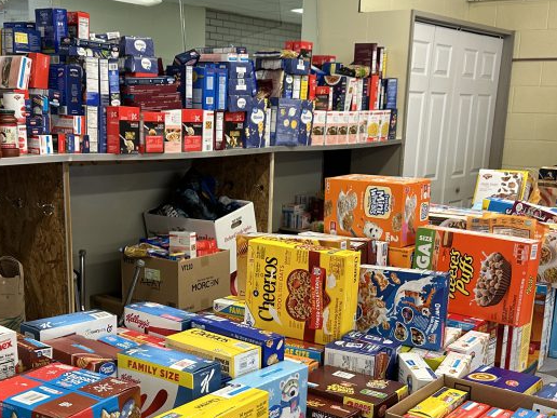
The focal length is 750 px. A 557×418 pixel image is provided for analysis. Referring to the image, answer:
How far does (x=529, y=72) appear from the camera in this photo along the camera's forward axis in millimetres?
7061

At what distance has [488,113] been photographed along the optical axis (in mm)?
7082

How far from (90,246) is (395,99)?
2537mm

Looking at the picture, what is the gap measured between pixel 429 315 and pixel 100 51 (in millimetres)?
2169

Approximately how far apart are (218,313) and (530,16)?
17.9ft

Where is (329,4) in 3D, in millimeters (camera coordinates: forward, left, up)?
(5876, -380, 1527)

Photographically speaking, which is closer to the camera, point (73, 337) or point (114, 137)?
point (73, 337)

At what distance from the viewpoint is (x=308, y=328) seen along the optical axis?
2260mm

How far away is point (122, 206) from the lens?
4.50 meters

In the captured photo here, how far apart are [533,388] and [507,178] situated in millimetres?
2372

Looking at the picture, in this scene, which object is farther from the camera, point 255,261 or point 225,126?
point 225,126

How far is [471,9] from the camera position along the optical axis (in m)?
7.24

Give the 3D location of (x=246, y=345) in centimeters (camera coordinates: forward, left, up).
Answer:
(174, 8, -32)

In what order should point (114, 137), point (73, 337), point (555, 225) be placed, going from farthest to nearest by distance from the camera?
point (114, 137), point (555, 225), point (73, 337)

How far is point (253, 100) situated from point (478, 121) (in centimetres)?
320

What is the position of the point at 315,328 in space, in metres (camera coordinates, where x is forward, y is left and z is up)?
(2.25, -0.11, -0.36)

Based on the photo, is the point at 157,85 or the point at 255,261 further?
the point at 157,85

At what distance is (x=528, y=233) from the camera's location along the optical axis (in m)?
2.89

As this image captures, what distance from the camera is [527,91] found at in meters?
7.09

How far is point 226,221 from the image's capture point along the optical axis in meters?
4.34

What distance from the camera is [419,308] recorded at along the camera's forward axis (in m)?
2.31

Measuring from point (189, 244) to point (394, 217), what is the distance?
1.45m

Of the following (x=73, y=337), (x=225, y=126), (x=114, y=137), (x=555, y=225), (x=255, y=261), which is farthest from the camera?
(x=225, y=126)
